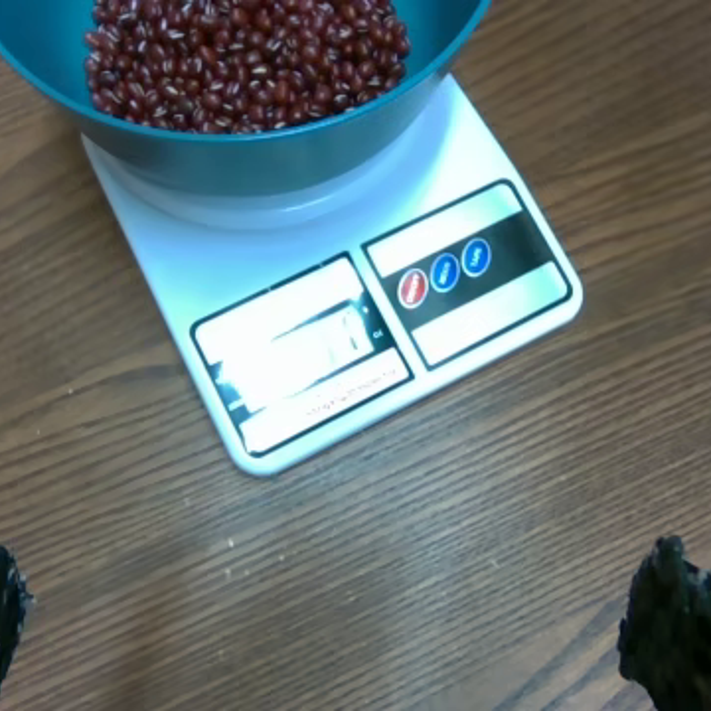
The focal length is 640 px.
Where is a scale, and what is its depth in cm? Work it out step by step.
Position in the image: (348, 289)
Edge pixels: (162, 315), (499, 147)
Apparent size = √((499 − 162)² + (315 − 147)²) = 377 px
Physical size ≈ 15.2 cm
Distance from the camera = focal length × physical size / apparent size = 640 × 15.2 / 377 = 25.8 cm
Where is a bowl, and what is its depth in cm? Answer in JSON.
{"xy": [265, 164], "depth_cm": 18.9}
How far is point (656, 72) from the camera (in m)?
0.302
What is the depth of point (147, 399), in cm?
25.4
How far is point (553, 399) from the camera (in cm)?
25.6
